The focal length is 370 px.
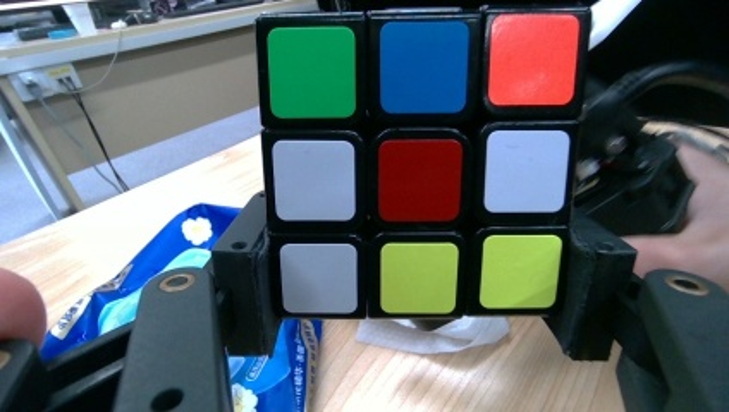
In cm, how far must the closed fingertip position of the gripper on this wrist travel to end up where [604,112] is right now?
9.9

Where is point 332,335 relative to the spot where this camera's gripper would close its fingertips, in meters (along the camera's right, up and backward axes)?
(-0.029, -0.072, -0.114)

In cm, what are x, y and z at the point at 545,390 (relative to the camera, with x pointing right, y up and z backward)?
(9.2, -9.3, -18.6)

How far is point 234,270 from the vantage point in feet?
0.242

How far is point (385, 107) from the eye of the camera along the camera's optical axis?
2.89 inches

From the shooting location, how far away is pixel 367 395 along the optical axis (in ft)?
0.637

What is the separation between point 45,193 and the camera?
136.3 cm

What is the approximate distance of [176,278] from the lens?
74 mm

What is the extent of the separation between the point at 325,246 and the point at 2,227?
86.03 inches

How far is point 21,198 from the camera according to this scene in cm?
182.9

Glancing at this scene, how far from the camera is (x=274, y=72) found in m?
0.072

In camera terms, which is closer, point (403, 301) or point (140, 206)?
point (403, 301)

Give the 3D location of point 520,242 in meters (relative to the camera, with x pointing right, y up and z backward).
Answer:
(0.033, -0.008, -0.079)

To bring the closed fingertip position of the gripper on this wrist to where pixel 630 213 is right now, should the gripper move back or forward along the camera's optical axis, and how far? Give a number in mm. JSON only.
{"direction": "forward", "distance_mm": 29}

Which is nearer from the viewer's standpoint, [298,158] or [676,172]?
[298,158]

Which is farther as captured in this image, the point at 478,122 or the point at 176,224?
the point at 176,224

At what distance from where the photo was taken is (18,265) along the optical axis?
32.2 cm

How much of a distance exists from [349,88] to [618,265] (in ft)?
0.202

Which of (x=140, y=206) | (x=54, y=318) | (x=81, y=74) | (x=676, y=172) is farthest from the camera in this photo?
(x=81, y=74)

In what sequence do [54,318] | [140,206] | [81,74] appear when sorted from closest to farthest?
[54,318], [140,206], [81,74]

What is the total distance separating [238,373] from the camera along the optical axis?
19.2cm

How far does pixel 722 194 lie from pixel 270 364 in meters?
0.214

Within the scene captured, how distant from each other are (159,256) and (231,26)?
59.92 inches

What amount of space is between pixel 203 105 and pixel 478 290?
1663 mm

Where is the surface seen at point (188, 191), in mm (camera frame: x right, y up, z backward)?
(-191, 16, -405)

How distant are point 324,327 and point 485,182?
184mm

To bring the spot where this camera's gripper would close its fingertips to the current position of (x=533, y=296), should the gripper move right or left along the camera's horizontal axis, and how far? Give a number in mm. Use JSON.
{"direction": "right", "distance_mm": 28}
